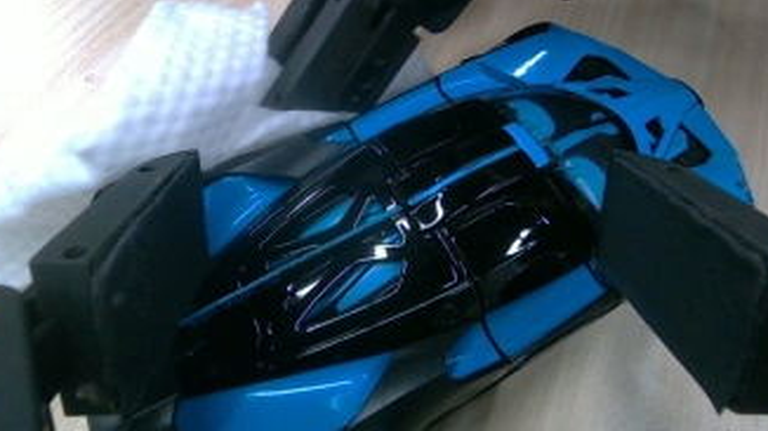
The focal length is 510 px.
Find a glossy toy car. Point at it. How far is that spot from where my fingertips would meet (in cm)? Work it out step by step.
Where the fingertips would meet: at (397, 182), depth ≈ 11.4 cm
Glossy toy car: at (404, 224), depth ≈ 9.5 cm
Ahead = object depth - fingertip depth = 9.5 - 11.4 = -1.9 cm
Right of the fingertips ≈ 0.0 cm
Down from the fingertips ≈ 0.7 cm
Straight-line distance = √(ahead² + right² + down²) = √((-1.9)² + 0.0² + 0.7²) = 2.0 cm
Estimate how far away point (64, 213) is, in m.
0.093
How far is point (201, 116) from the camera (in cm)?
10.5
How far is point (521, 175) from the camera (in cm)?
10.0
